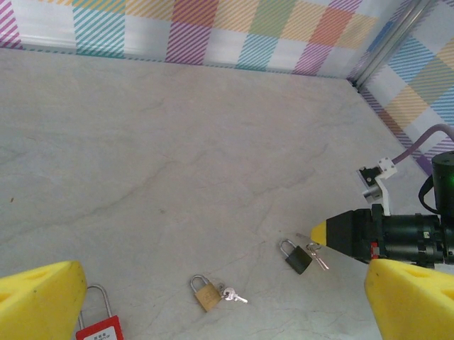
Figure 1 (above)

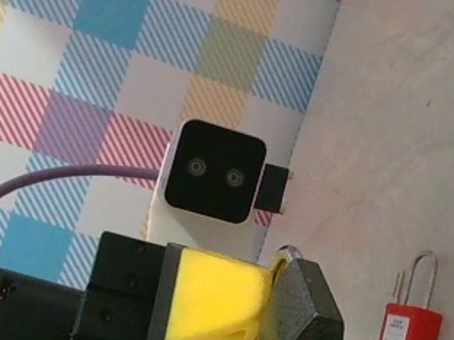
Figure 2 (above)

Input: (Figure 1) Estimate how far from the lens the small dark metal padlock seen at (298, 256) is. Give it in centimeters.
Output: ~39.1 cm
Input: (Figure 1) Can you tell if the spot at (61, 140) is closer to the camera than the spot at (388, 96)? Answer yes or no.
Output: yes
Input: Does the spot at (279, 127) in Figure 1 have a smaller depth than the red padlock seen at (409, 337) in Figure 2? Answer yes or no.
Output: no
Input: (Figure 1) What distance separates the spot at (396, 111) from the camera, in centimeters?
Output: ~78.5 cm
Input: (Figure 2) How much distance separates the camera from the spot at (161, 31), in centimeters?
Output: ~80.8 cm
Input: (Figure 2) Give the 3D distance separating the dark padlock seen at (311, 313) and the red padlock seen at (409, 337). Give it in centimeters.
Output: ~27.4 cm
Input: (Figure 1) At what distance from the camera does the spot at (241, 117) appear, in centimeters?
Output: ~56.1 cm
